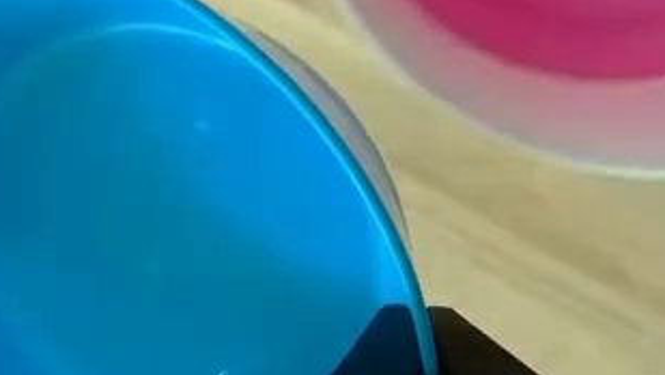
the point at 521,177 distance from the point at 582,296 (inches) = 1.9
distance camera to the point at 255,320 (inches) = 5.5
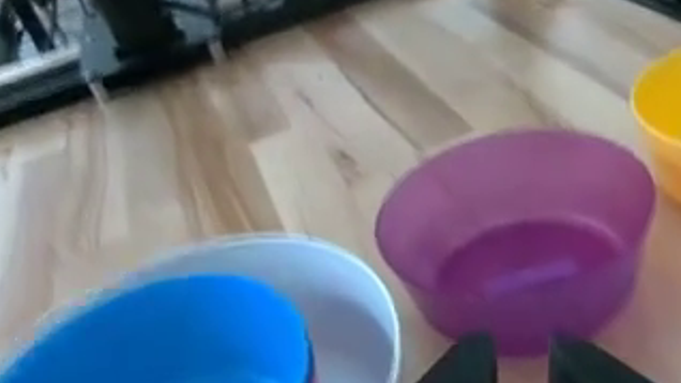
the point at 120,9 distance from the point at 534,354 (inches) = 21.7
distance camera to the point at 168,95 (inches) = 30.4
